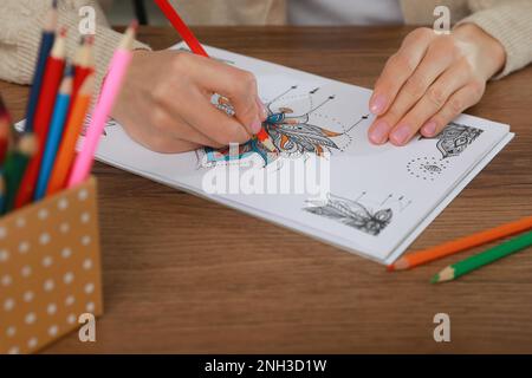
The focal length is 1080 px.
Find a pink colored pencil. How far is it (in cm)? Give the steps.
Location: (103, 108)
Edge pixels: (71, 187), (135, 23)
Apparent size = sqrt((135 - 71)^2 + (187 - 23)^2) = 176 px
Actual size ≈ 9.8 cm
Distance from the camera = focal length * actual size / apparent size = 1080 * 9.8 / 176 = 60.1 cm
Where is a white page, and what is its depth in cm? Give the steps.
Location: (352, 164)
Edge pixels: (101, 143), (469, 178)
Apparent size = sqrt((469 - 101)^2 + (178 - 143)^2) = 370 px
Actual size ≈ 27.2 cm
Distance from the camera = focal length * actual size / apparent size = 1080 * 27.2 / 370 = 79.4 cm
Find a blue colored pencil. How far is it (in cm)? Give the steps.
Location: (54, 132)
Edge pixels: (38, 200), (71, 66)
Apparent size = sqrt((71 - 38)^2 + (200 - 66)^2) = 138 px
Actual size ≈ 7.7 cm
Distance from the camera = focal length * actual size / apparent size = 1080 * 7.7 / 138 = 60.3 cm
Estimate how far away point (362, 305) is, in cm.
67.2
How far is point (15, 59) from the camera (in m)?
0.933
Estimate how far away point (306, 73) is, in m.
0.962
